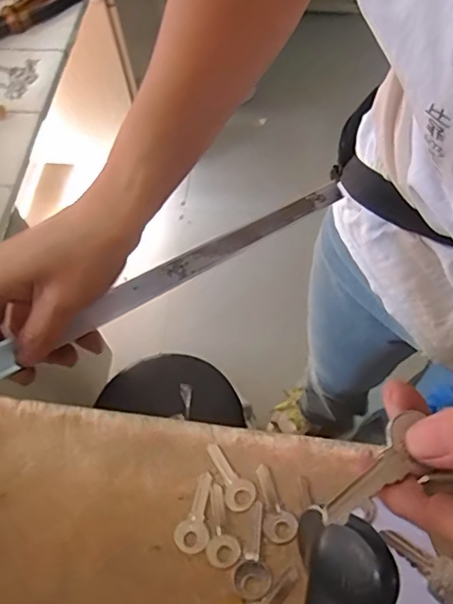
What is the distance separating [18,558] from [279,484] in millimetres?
149

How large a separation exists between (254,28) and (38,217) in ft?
4.245

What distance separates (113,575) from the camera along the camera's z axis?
12.25 inches

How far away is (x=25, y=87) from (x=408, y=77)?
0.600 m

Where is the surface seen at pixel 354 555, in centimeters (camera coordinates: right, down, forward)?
(4.1, 8.0, 17.7)

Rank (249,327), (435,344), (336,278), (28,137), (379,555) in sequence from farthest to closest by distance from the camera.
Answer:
(249,327), (28,137), (336,278), (435,344), (379,555)

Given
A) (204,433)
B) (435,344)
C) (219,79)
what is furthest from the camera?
(435,344)

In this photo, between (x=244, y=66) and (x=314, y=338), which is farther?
(x=314, y=338)

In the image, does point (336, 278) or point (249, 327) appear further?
point (249, 327)

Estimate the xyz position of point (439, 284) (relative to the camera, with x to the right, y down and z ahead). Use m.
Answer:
(0.158, -0.013, 0.390)

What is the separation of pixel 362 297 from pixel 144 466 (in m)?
0.261

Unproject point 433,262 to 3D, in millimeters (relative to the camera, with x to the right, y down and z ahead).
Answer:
(153, -29, 385)

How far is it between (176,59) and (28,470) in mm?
257

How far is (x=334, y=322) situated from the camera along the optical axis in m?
0.595

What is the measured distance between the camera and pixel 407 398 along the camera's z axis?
18.0 centimetres

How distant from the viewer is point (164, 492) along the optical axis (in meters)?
0.329

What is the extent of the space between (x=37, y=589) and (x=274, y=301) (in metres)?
0.880

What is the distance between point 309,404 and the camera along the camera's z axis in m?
1.114

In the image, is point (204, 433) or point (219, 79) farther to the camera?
point (204, 433)

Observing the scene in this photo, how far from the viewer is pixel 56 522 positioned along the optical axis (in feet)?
1.067

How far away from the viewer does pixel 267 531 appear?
31.7 cm

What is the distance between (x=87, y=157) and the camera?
1492 mm

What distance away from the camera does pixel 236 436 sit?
0.343 m
